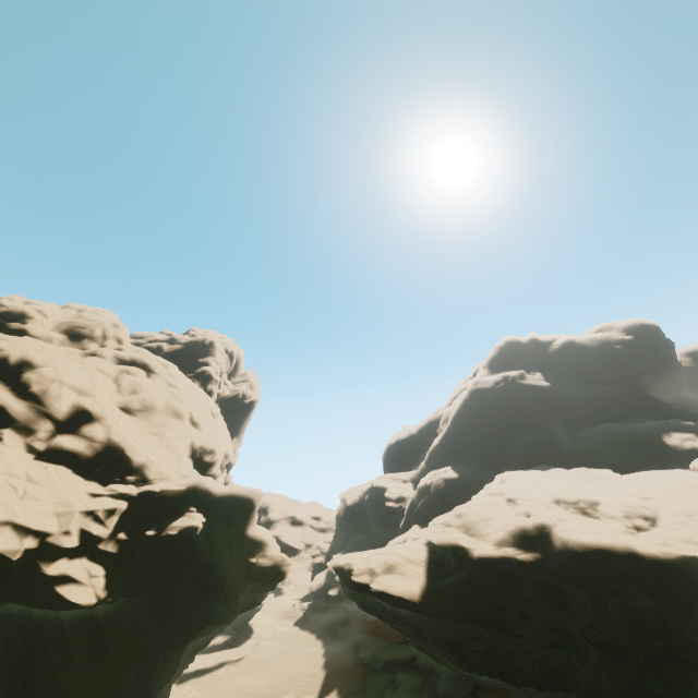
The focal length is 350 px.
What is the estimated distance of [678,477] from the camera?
3067cm

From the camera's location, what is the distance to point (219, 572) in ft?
63.4

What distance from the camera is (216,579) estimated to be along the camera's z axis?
1912cm

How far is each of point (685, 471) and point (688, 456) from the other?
11653 mm

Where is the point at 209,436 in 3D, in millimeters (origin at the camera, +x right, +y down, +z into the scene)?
(-13036, 8231, 32719)

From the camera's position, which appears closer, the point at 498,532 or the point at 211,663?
the point at 498,532

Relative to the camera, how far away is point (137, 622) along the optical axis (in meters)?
17.2

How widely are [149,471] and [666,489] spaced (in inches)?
1526

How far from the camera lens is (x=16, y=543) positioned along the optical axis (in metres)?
14.8

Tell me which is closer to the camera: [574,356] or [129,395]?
[129,395]

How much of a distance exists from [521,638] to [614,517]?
10.6 metres

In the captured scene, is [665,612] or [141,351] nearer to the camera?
[665,612]

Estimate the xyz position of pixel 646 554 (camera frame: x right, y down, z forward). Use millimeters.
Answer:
(18109, 12527, 21266)

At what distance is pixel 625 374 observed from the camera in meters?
61.8

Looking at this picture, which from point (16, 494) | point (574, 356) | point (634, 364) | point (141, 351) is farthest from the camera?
point (574, 356)

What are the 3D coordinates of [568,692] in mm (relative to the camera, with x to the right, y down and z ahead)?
(15014, 23434, 23844)

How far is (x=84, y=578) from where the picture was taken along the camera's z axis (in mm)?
15625

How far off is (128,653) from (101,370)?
2090 centimetres

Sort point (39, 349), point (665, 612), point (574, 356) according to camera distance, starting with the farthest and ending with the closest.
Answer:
1. point (574, 356)
2. point (39, 349)
3. point (665, 612)

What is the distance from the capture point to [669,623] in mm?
19312

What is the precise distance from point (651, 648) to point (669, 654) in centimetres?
74

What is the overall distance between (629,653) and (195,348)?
2198 inches

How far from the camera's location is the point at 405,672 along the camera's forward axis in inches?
1481
